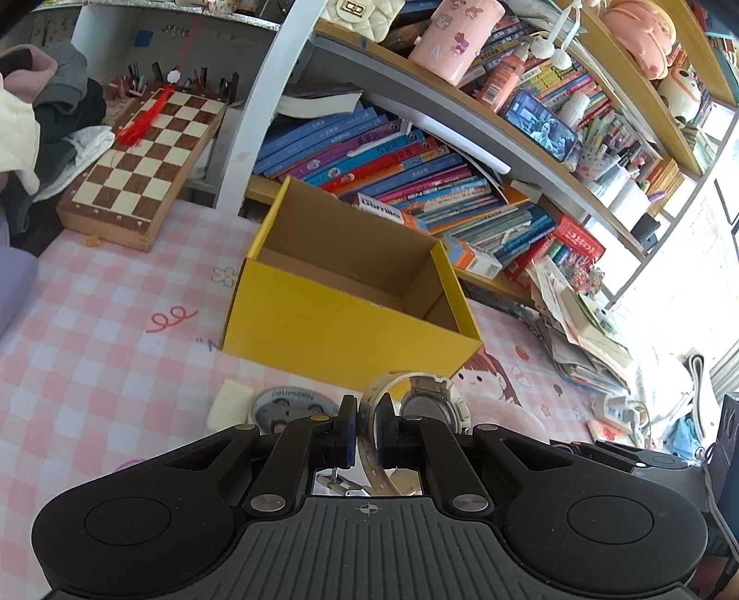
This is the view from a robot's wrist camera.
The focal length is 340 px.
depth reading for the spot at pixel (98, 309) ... 27.5 centimeters
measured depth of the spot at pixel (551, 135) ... 49.8 centimeters
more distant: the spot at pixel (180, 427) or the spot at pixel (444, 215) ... The spot at pixel (444, 215)
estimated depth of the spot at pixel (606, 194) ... 55.2 centimeters
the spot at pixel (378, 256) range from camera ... 50.4 centimeters
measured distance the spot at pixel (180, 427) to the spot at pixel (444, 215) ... 60.0 centimeters
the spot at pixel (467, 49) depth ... 36.6 centimeters
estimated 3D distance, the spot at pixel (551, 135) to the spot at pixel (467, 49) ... 23.6 centimeters
